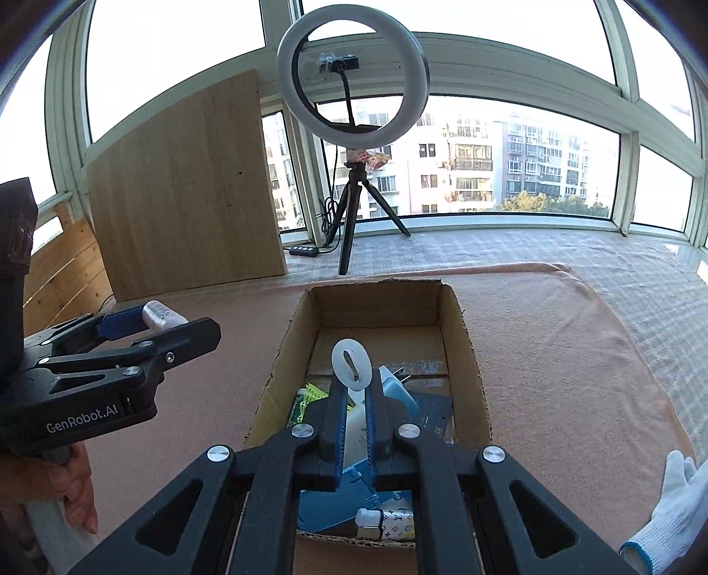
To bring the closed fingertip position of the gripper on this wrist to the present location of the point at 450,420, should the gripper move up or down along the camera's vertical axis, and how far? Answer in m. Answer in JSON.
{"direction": "down", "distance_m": 0.068}

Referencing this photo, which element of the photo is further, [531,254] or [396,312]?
[531,254]

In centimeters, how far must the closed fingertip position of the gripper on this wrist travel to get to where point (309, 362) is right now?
18.9

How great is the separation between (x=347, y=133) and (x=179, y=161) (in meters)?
0.336

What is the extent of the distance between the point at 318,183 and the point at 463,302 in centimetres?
36.5

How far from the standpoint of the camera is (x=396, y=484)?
5.8 centimetres

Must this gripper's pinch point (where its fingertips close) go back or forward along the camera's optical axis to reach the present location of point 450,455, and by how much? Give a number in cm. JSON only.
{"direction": "back", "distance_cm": 7.0}

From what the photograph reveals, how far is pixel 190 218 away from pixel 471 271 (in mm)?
538

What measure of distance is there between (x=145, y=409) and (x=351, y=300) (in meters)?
0.269

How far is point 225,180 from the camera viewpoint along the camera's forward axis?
42.3cm

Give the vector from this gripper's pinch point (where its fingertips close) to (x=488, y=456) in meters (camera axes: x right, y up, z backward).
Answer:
(0.034, -0.002, 0.072)

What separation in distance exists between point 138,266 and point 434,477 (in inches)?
28.49

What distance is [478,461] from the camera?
58 millimetres

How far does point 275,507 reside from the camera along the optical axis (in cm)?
4.3

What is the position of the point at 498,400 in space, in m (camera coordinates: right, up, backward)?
(0.143, -0.093, -0.235)

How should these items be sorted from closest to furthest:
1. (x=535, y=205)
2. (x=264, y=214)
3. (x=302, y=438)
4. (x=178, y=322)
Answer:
(x=302, y=438) → (x=178, y=322) → (x=264, y=214) → (x=535, y=205)

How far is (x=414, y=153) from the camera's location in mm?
522

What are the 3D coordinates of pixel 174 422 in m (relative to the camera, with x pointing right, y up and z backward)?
(-0.218, -0.139, -0.256)

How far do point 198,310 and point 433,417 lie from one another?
431 millimetres

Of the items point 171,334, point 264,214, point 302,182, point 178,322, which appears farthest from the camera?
point 302,182

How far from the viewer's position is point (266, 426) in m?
0.200

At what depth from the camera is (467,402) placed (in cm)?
20.5

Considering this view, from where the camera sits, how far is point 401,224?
542 millimetres

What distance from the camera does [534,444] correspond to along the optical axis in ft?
0.614

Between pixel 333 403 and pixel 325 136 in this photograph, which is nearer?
pixel 333 403

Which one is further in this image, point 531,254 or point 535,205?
point 535,205

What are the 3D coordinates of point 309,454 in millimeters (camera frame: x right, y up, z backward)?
(-13, -40, -67)
